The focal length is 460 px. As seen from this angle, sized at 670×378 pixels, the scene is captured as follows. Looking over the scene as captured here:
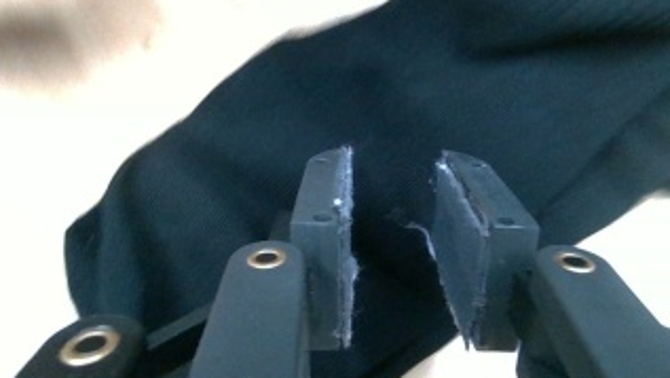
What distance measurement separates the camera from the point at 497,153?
4.67 inches

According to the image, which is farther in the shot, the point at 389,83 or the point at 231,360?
the point at 389,83

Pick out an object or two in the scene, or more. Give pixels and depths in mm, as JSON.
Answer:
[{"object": "sock", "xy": [457, 100], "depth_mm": 127}]

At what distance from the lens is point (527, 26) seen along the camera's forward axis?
0.413ft

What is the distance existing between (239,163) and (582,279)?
8.3cm

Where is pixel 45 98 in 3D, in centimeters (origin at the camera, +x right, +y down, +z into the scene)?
(-9.7, -3.1, 15.7)

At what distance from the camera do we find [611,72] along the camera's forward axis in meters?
0.129

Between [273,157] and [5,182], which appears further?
[5,182]

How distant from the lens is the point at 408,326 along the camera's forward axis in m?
0.098

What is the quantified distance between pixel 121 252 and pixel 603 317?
9.4 cm

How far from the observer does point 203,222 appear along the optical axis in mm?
109

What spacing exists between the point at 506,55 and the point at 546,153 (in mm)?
35

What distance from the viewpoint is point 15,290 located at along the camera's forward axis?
12.4 centimetres

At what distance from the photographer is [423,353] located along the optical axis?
9.6 centimetres

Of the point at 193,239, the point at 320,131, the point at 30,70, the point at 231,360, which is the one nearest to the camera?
the point at 231,360

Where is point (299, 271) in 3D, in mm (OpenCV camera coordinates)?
(-5, 12, 66)

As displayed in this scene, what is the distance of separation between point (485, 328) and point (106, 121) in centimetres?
13.3

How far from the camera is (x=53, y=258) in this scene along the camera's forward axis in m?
0.129
